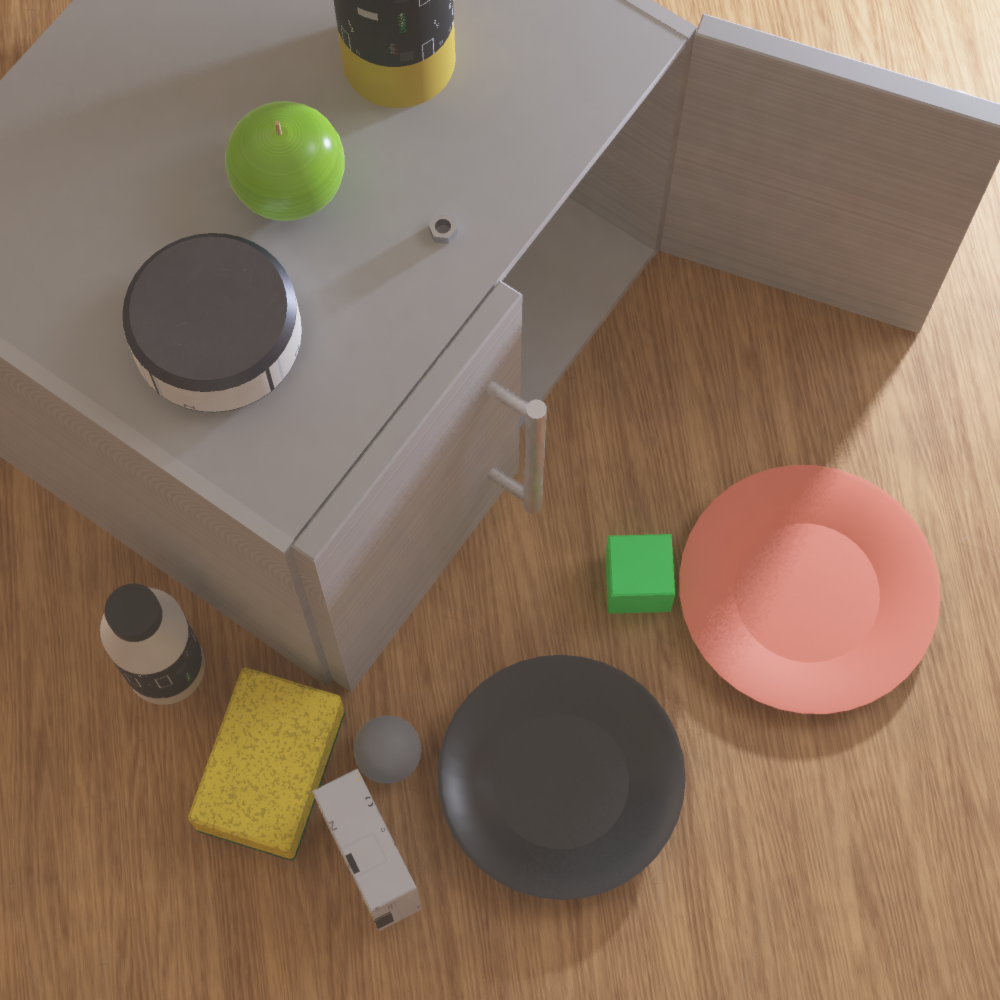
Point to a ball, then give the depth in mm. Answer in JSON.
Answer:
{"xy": [387, 749], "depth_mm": 1170}

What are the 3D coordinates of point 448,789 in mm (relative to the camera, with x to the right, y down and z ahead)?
(-30, 169, 1182)

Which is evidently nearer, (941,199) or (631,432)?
(941,199)

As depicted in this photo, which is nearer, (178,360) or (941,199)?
(178,360)

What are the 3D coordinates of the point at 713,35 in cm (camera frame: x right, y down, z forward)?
(11.4, -24.7, 107.8)

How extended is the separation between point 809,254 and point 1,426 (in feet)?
1.638

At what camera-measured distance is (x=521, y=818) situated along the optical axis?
1.191m

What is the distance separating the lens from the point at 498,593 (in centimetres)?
124.2

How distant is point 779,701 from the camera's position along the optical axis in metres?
1.204

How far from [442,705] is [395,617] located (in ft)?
0.203

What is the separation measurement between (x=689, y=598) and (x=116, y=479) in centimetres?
35.5

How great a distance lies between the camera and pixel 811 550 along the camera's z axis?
1.247 meters

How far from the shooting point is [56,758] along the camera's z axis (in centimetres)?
120.8

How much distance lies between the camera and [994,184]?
1.338m

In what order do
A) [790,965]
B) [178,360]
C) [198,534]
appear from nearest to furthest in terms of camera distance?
[178,360], [198,534], [790,965]

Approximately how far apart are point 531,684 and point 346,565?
0.695ft

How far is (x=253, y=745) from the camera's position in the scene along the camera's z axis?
117.4 centimetres

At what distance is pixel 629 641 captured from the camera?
123.2 centimetres
